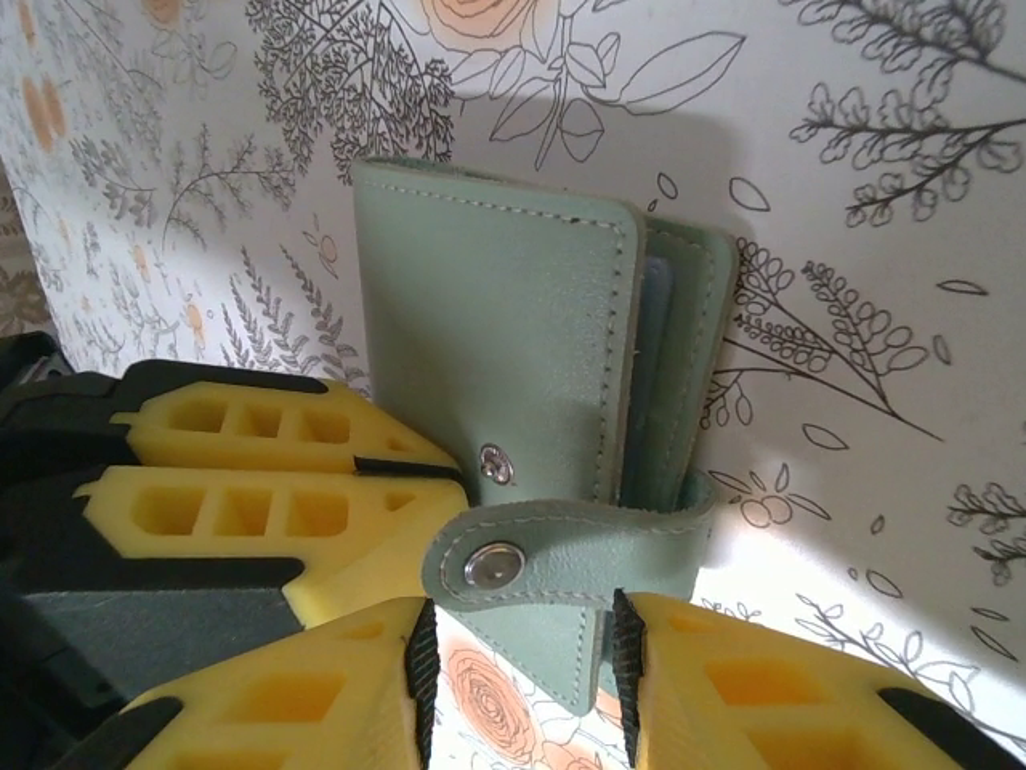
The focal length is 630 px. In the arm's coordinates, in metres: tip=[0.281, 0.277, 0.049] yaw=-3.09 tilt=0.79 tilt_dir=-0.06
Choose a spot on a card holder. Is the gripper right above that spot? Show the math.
Card holder: pixel (547, 321)
Where the gripper would land: (560, 597)
Error right in the image: about -0.012 m
Error up in the image: about 0.041 m
Image right, in the arm's axes = (cos(yaw), sin(yaw)) = (cos(-3.09), sin(-3.09)) = (-0.999, -0.052)
Image up, in the arm's axes = (-sin(yaw), cos(yaw)) = (0.052, -0.999)
Move = error right * image right + error up * image up = -0.012 * (-0.999, -0.052) + 0.041 * (0.052, -0.999) = (0.014, -0.040) m
New position = tip + move = (0.281, 0.277) + (0.014, -0.040) = (0.295, 0.237) m
Length of the move = sqrt(0.014^2 + (-0.040)^2) = 0.042 m
Lined up (within 0.02 m)? 0.042 >= 0.02, so no
